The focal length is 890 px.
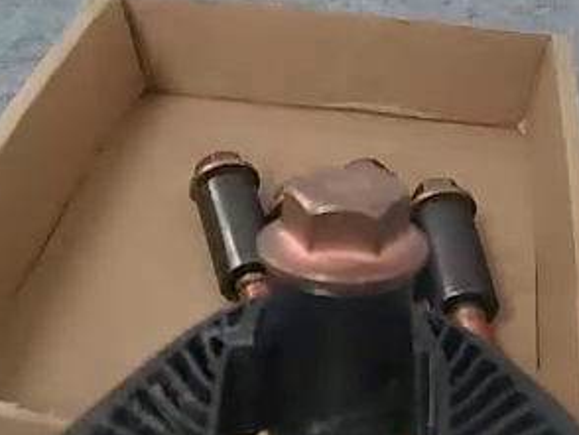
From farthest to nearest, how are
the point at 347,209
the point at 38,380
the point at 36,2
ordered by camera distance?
the point at 36,2
the point at 38,380
the point at 347,209

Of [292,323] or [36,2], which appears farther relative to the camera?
[36,2]

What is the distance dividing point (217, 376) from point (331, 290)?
0.016 metres

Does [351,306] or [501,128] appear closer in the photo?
[351,306]

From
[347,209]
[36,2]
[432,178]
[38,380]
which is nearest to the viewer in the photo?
[347,209]

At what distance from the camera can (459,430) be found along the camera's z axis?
97 millimetres

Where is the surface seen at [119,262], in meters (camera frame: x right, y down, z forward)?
(-0.048, 0.012, 0.263)

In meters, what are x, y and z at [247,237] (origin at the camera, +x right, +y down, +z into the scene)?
(-0.011, 0.005, 0.247)

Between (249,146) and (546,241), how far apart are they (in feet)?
0.344

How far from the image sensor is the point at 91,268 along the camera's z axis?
0.861 feet

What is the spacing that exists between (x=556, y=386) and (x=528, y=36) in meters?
0.120

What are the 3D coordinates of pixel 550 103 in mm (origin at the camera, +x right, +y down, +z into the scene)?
(78, -34, 259)

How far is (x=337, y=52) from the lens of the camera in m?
0.293

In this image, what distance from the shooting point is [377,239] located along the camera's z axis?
10.5 centimetres

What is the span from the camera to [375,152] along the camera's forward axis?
292 millimetres

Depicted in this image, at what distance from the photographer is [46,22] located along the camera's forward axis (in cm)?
36.1

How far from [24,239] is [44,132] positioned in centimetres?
3.1

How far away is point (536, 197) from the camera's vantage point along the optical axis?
266 millimetres

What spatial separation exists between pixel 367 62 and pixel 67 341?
127 mm

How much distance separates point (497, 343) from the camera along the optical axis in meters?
0.235

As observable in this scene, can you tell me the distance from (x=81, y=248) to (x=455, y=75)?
0.128 metres

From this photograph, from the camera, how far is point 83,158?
0.288 meters

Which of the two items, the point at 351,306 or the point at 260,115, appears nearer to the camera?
the point at 351,306
